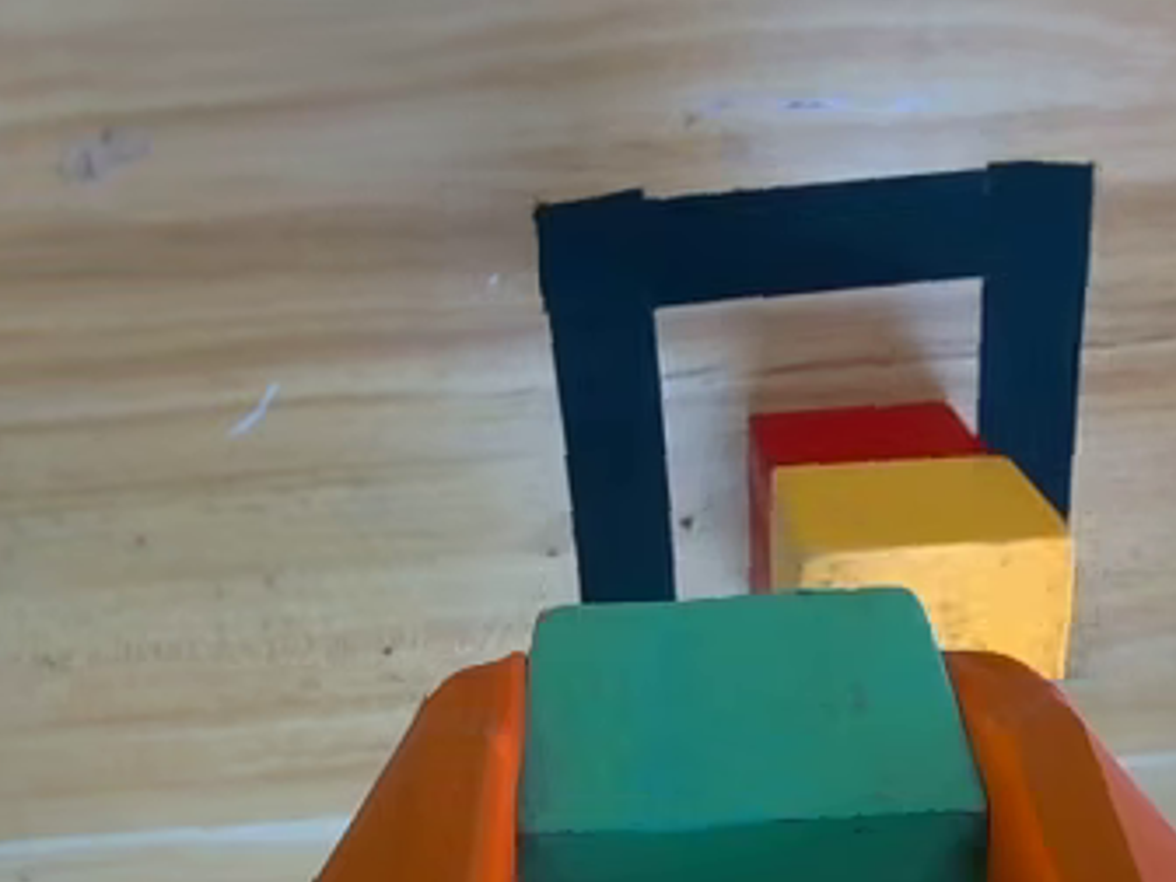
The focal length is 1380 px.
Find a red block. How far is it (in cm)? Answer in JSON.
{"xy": [918, 428], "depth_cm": 25.8}
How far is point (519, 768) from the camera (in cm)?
12.4
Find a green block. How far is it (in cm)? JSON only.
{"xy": [747, 789], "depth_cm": 12.0}
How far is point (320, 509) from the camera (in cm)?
27.7
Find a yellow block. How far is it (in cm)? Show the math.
Position in the image: (957, 533)
Edge pixels: (772, 497), (1072, 580)
Apparent size = √((1072 − 772)² + (580 − 497)²) = 311 px
True size ≈ 4.8 cm
Depth = focal length × true size / apparent size = 1380 × 4.8 / 311 = 21.3 cm
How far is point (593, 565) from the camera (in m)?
0.284
